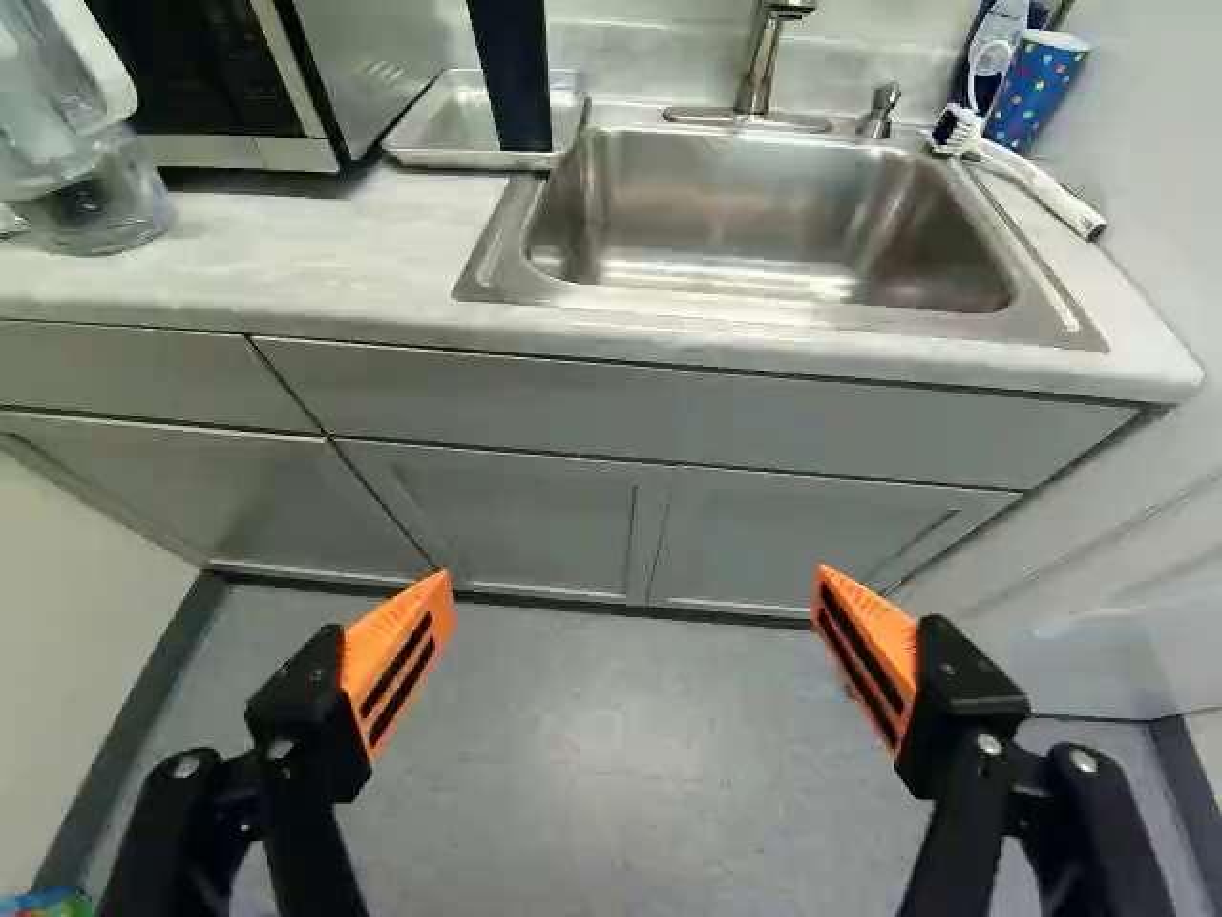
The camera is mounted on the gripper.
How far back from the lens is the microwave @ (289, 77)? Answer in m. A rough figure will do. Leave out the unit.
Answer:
0.42
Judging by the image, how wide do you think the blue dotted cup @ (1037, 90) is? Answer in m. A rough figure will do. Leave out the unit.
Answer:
0.08
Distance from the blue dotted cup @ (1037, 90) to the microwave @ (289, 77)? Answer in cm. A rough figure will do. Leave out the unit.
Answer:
88
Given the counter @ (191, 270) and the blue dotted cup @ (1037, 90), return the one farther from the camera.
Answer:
blue dotted cup
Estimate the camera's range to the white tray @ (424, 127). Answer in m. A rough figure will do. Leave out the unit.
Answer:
0.60
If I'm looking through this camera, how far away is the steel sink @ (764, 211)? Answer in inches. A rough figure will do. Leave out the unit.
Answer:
29
